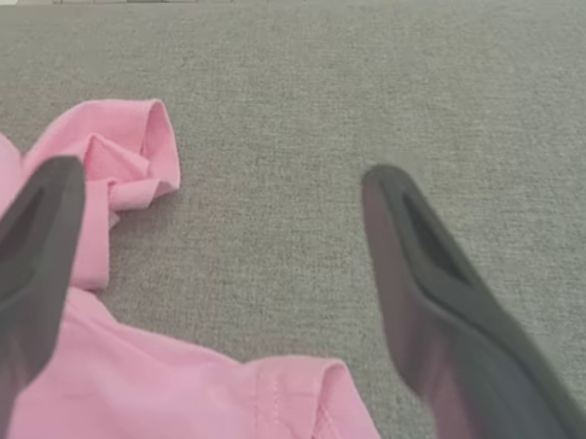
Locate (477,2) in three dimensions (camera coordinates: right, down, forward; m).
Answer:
(0.104, -0.123, 0.400)

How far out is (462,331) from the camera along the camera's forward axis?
85mm

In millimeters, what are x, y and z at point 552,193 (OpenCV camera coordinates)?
(95, -11, 276)

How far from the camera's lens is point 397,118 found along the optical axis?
30.7 centimetres

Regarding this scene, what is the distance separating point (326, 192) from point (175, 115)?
81 millimetres

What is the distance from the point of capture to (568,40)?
14.06 inches

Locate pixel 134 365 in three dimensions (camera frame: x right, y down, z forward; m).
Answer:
(-0.045, 0.041, 0.204)

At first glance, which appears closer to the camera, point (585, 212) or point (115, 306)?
point (115, 306)

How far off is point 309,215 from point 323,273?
0.027 metres

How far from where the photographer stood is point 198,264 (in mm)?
251

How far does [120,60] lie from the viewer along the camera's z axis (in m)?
0.347

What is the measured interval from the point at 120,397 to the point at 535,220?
6.21 inches

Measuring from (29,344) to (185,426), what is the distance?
0.393 feet

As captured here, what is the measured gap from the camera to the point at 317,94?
32.1 cm

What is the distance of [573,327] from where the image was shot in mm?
237

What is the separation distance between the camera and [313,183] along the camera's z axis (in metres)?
0.278

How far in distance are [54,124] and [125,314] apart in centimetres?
7.4

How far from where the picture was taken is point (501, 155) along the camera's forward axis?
0.955 ft

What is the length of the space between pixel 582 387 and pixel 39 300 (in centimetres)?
18.4
